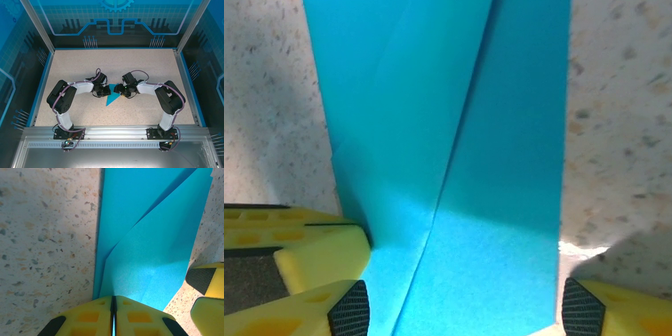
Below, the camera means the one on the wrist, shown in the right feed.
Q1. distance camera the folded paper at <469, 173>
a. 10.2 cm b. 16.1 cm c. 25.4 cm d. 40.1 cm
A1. a

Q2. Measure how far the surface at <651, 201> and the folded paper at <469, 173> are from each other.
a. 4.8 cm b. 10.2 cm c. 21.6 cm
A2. a

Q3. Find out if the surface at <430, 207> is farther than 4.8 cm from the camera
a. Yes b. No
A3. a

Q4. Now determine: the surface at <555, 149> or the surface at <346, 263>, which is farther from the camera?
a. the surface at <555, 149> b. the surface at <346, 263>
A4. b

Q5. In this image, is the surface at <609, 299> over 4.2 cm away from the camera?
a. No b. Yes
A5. b

